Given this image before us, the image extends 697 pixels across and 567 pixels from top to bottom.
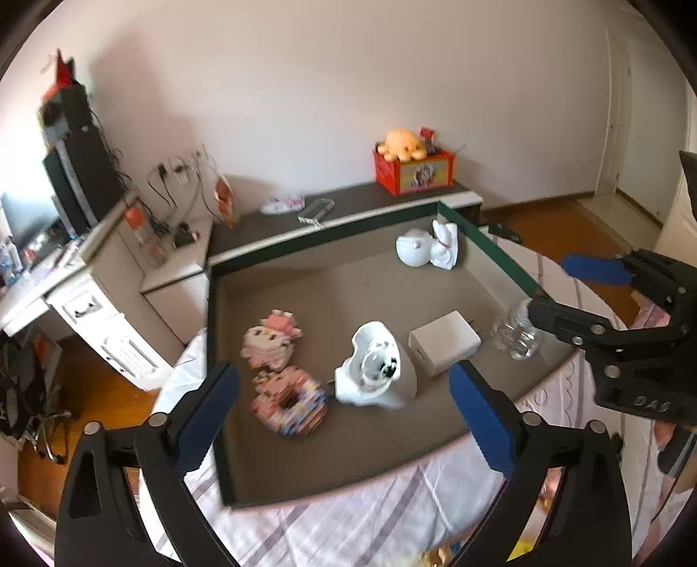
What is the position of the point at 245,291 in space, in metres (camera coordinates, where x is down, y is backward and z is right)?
(0.005, -0.284, -0.106)

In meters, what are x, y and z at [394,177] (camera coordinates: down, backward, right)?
(-0.452, -1.035, 0.218)

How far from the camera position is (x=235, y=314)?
0.27 metres

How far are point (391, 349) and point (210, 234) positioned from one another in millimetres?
1092

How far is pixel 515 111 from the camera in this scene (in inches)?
44.37

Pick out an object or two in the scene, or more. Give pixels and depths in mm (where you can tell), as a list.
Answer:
- white plastic housing [375,370]: 174 mm
- striped pink cloth [349,522]
- white charger [444,343]: 200 mm
- shallow green-rimmed tray [487,252]: 245 mm
- block doughnut [290,404]: 184 mm

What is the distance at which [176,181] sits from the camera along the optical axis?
92.5 centimetres

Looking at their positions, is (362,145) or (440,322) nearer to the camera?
(440,322)

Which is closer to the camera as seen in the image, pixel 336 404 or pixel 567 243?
pixel 336 404

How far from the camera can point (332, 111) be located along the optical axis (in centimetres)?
96.0

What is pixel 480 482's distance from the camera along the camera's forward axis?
13.7cm

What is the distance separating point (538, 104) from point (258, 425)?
2.12m

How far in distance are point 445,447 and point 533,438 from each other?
3.39 inches

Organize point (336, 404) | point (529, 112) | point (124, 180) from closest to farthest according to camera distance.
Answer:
point (336, 404) → point (124, 180) → point (529, 112)

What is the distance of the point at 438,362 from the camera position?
0.19 meters

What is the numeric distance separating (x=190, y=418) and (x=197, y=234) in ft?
3.49

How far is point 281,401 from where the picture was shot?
0.602 feet

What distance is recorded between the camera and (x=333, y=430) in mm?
181
